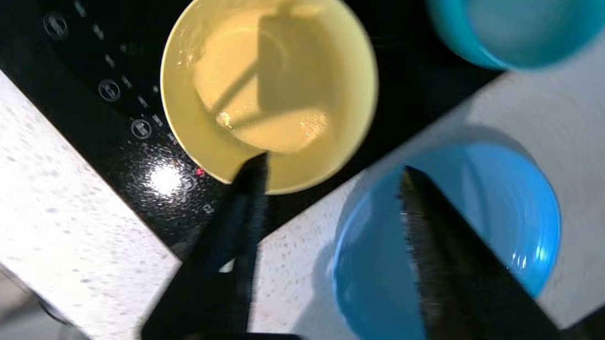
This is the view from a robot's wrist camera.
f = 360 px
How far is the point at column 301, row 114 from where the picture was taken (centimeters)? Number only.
25.4

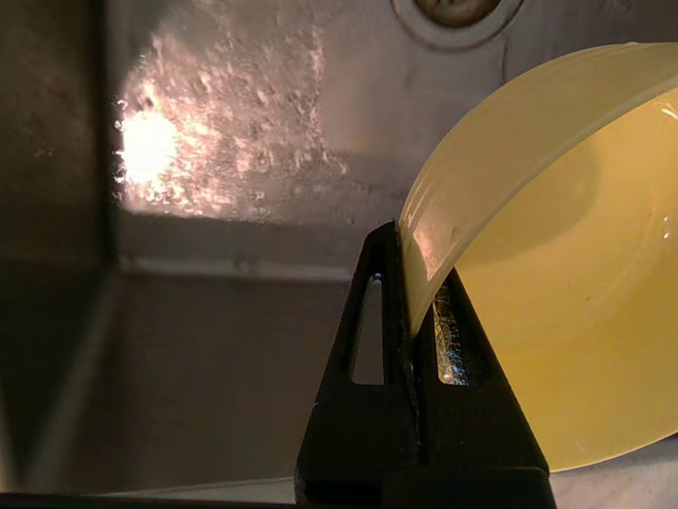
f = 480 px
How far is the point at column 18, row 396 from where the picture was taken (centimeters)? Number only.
21.1

